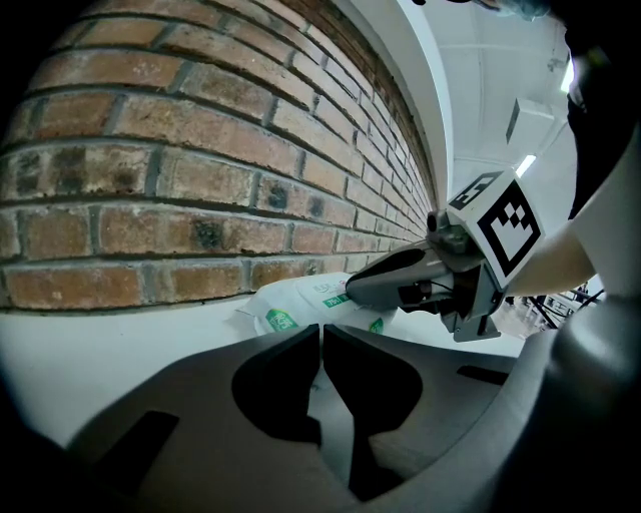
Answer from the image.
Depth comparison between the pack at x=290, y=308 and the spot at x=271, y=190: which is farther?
The spot at x=271, y=190 is the more distant one.
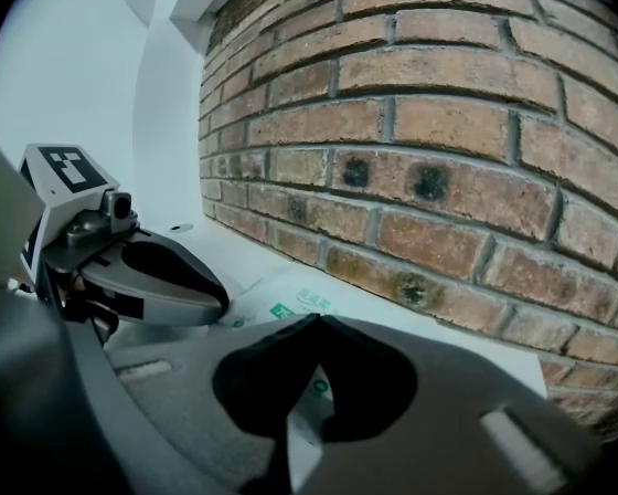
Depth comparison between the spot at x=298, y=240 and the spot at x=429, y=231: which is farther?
The spot at x=298, y=240 is the more distant one.
